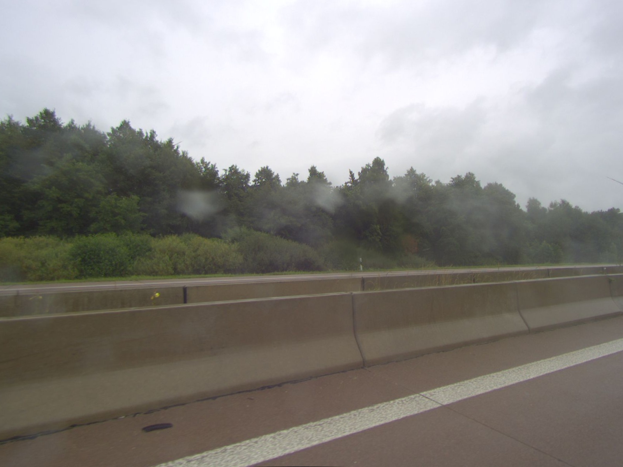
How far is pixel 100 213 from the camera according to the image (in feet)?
115

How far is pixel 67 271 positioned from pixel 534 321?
877 inches

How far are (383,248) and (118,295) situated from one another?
188 feet

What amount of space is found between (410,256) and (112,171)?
34.5m

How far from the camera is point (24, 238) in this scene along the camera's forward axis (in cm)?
2522

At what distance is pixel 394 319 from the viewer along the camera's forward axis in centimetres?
502

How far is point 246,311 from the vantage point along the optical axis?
3.96m

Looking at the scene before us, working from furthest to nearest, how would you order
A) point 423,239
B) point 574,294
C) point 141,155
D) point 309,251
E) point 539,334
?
1. point 423,239
2. point 141,155
3. point 309,251
4. point 574,294
5. point 539,334

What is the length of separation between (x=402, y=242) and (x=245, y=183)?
26265mm

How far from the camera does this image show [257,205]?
48.4 metres

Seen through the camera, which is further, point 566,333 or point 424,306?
point 566,333

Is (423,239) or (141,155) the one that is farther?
(423,239)

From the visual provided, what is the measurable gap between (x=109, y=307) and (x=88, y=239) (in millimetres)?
20463

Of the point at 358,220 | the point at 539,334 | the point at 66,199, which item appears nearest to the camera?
the point at 539,334

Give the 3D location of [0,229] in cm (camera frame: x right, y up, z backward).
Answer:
(-2629, 33, -3167)

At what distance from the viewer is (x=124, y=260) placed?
924 inches

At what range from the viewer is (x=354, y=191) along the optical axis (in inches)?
2262

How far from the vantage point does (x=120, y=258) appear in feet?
76.9

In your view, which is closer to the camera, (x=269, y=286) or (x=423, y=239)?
(x=269, y=286)

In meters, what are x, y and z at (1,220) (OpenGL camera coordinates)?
(-26.42, 1.09, -31.97)

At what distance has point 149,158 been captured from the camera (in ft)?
142

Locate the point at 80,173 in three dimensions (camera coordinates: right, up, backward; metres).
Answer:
(-21.96, 5.45, -35.90)

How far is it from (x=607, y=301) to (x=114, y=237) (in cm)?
2522
